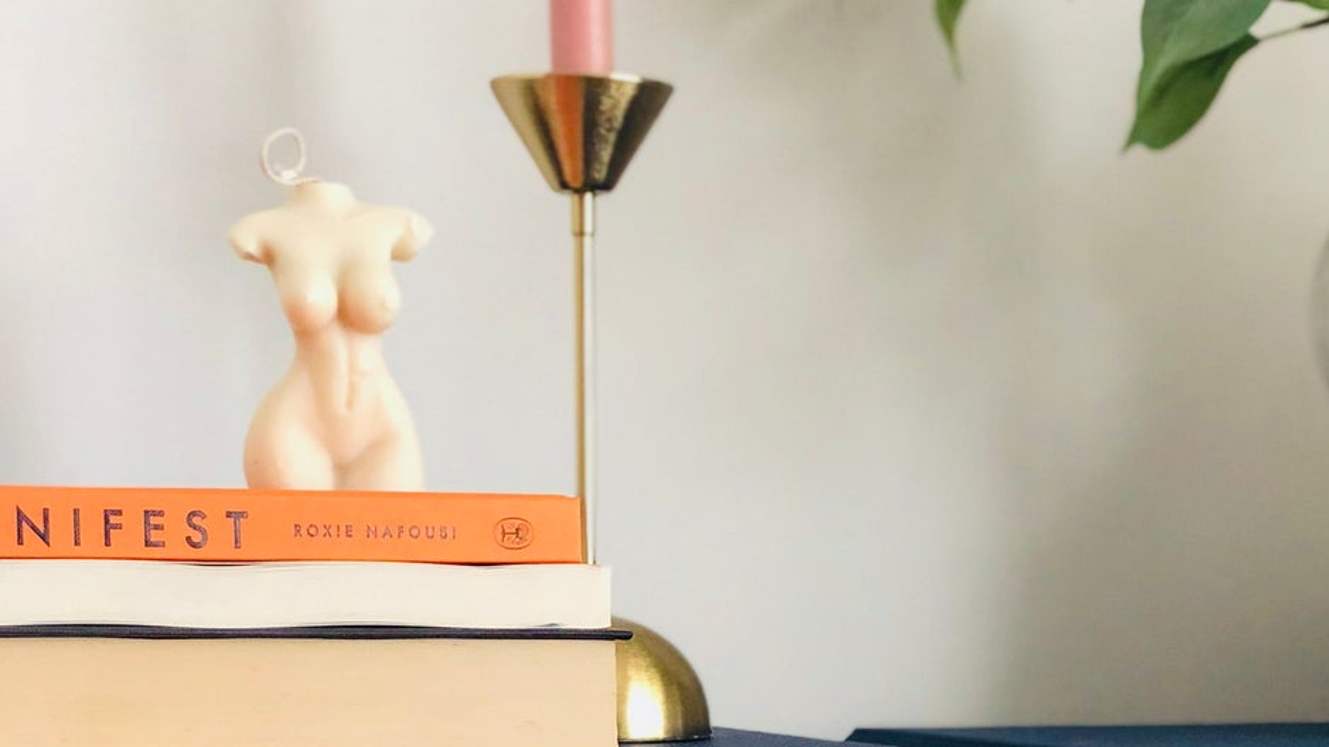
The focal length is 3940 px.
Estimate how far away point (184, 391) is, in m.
1.31
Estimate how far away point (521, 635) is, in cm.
108.2
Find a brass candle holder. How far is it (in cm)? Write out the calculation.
Location: (590, 167)
Opposite edges: (562, 70), (656, 734)
Size in the image = sqrt((656 - 562)**2 + (734 - 70)**2) = 671 px
Real size ~ 20.7 cm
Depth = focal length * real size / size in the image = 3940 * 20.7 / 671 = 121.5 cm
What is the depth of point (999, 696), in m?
1.48
